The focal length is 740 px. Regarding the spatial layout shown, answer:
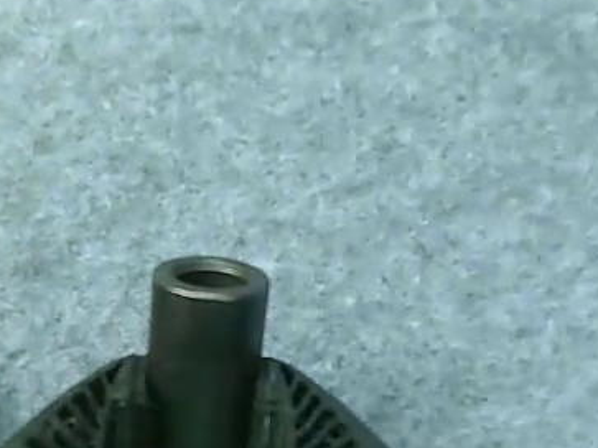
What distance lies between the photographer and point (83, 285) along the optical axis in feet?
0.502

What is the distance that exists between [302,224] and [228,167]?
0.065ft

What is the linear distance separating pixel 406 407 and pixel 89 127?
3.46 inches

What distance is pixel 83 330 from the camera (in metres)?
0.152

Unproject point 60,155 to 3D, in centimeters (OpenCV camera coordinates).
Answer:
(-5.1, -1.5, 15.6)

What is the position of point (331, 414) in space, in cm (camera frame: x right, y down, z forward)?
(0.5, 2.8, 11.1)

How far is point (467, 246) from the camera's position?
155 millimetres

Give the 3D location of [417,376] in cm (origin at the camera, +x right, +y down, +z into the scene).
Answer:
(2.4, 3.1, 15.2)

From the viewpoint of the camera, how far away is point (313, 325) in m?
0.153

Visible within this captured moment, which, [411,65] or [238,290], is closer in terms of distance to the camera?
[238,290]

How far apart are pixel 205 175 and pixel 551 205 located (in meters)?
0.071

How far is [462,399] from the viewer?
152 millimetres

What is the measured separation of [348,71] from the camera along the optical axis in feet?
0.519

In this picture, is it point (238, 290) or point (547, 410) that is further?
point (547, 410)

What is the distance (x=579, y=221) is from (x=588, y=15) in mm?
43

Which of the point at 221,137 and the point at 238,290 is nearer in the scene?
the point at 238,290

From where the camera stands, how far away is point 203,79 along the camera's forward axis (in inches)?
6.21

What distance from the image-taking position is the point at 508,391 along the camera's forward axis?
0.500ft

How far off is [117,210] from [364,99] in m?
0.057

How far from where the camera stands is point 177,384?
4.38 inches

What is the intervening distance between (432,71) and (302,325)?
59mm
